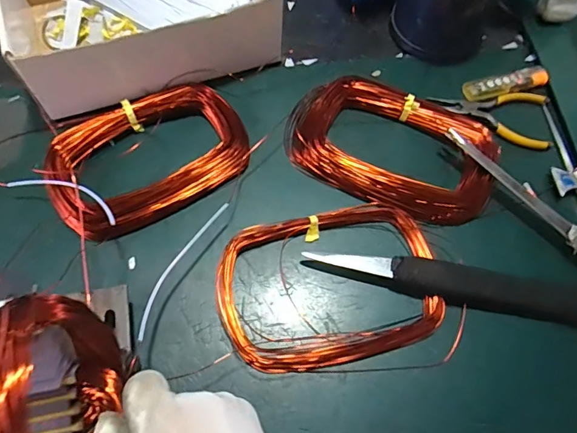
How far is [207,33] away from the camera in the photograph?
1.292ft

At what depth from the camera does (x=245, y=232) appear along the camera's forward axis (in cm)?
35.7

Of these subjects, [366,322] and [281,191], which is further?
[281,191]

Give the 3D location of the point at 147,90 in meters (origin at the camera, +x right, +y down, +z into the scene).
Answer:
(-0.139, -0.124, 0.429)

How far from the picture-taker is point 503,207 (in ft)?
1.296

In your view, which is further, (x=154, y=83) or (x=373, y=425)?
(x=154, y=83)

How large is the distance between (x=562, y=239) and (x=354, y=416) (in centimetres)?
23.5

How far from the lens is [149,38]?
37.4cm

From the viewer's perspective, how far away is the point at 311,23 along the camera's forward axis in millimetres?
494

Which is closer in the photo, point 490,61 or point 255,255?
point 255,255

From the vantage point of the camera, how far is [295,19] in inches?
19.61

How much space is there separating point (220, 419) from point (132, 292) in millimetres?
159

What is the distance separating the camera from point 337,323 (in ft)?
1.134

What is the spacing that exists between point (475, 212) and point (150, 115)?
312mm

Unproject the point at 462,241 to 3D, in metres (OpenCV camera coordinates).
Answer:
(0.152, 0.022, 0.376)

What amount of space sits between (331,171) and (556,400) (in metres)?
0.263

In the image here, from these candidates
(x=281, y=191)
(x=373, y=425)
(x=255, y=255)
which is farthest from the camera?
(x=281, y=191)

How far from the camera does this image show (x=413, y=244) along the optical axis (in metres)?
0.370

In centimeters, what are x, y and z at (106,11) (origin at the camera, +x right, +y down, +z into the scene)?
(-19.4, -21.7, 46.6)

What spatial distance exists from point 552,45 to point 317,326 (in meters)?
0.422

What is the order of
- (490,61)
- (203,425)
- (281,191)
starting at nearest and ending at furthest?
(203,425) < (281,191) < (490,61)

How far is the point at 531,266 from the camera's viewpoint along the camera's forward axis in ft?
1.174

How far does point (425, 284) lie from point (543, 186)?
16.9cm
